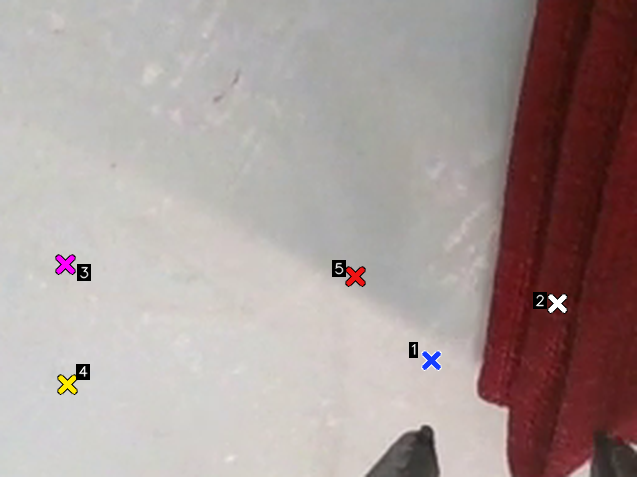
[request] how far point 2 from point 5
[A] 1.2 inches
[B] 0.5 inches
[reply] A
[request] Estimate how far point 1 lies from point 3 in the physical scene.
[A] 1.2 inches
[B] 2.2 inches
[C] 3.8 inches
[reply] B
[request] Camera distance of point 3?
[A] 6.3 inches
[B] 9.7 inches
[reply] A
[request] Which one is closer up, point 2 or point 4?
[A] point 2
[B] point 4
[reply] A
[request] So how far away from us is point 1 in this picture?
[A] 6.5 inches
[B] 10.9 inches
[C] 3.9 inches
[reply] A
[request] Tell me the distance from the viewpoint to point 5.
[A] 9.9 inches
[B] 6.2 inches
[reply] B
